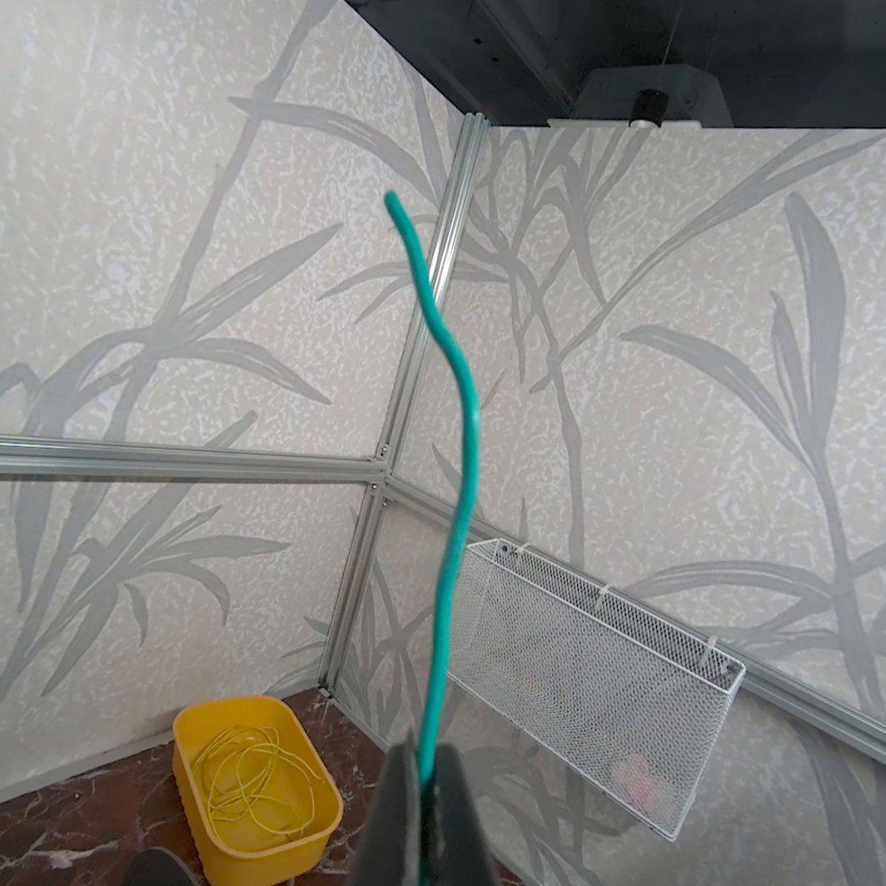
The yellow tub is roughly 170 millimetres across.
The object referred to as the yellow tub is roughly 243 millimetres long.
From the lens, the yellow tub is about 589 millimetres away.
